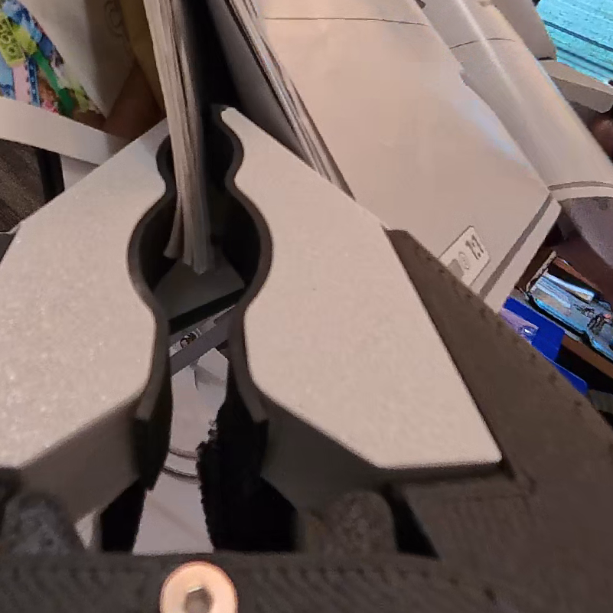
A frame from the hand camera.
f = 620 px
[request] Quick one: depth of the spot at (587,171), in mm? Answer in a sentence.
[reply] The spot at (587,171) sits about 333 mm away.
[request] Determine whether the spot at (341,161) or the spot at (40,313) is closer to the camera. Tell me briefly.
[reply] The spot at (40,313), I think.
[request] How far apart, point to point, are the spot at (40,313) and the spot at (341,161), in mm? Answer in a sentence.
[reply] It comes to 116 mm.
